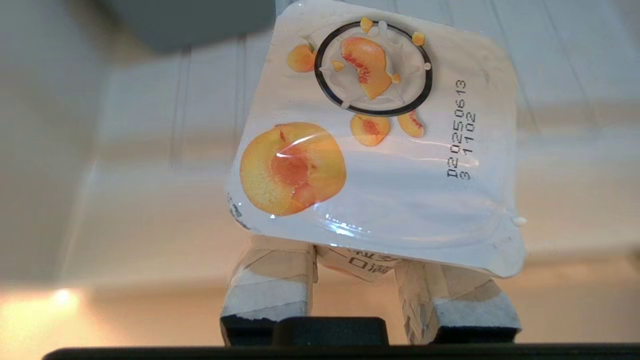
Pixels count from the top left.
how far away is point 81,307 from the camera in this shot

7.3 inches

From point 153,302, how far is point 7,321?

3.4 inches

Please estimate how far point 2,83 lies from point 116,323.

5.7 inches

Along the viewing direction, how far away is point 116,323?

7.2 inches

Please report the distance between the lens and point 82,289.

7.4 inches

